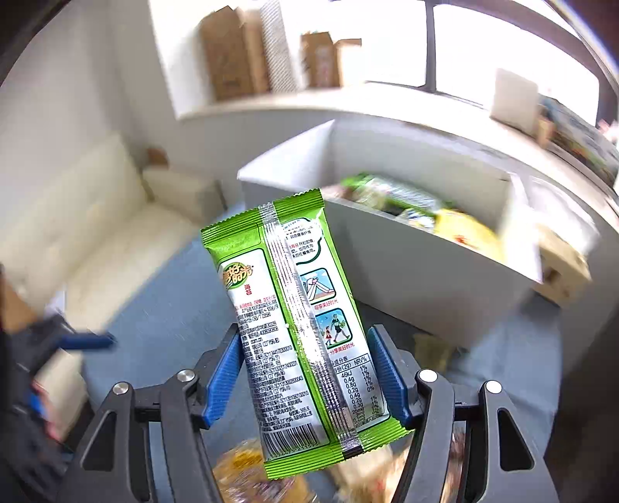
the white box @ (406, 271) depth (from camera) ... 19 centimeters.
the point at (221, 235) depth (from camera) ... 13 centimeters.
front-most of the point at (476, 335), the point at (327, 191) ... The point at (476, 335).
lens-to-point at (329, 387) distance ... 10 centimeters.
